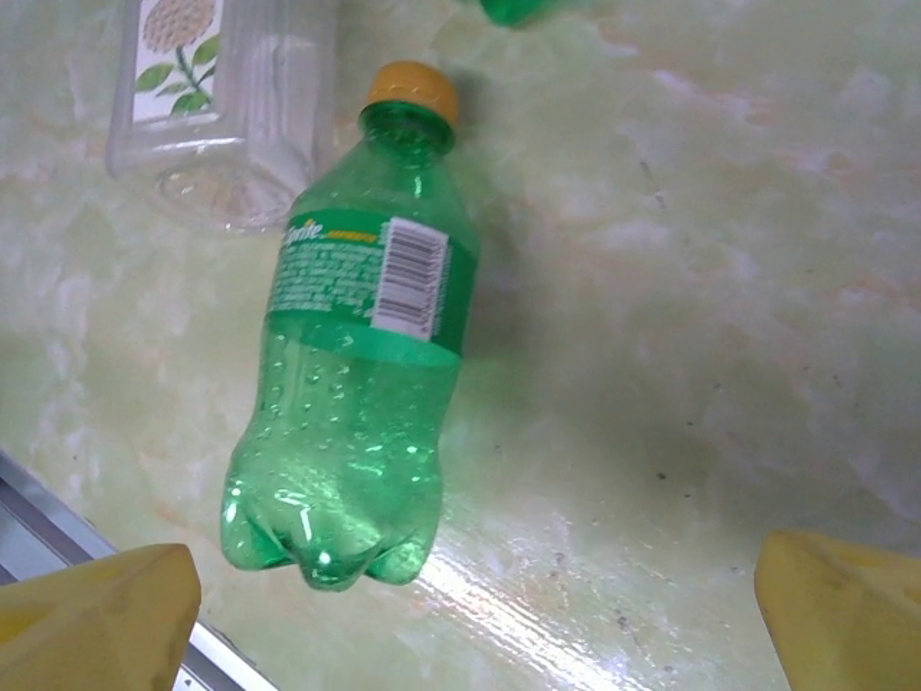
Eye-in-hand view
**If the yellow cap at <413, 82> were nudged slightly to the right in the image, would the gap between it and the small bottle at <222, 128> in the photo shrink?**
no

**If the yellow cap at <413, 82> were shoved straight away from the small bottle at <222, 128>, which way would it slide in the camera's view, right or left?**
right

